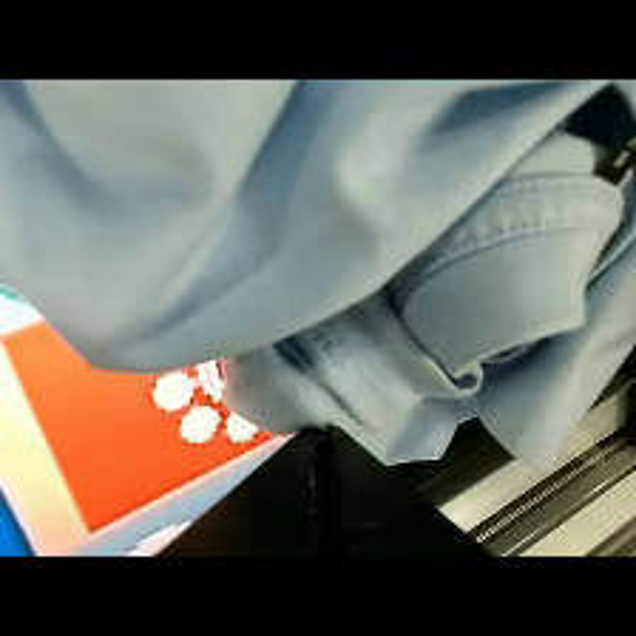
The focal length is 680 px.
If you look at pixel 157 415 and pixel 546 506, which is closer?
pixel 157 415

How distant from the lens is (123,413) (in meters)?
0.214

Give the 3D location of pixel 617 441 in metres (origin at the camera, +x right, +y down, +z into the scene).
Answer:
(0.167, 0.059, 0.355)

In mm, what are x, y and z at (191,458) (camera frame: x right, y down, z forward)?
(-36, 44, 233)

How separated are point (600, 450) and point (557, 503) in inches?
1.51

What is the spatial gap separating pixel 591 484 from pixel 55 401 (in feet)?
0.892

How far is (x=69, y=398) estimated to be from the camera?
0.203m

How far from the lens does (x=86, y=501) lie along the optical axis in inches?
8.54

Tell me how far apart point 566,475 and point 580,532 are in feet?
0.095

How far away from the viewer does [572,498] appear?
1.122ft

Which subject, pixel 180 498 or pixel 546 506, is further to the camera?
pixel 546 506

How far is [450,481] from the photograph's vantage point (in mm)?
309

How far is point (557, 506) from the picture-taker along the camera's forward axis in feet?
1.109

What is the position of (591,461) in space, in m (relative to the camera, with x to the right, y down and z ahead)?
(0.151, 0.068, 0.349)

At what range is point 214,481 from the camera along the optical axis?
24.1cm

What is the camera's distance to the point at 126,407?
21.4 cm

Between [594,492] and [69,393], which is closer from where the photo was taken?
[69,393]

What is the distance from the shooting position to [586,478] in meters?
0.346

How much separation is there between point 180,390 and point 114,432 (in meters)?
0.024
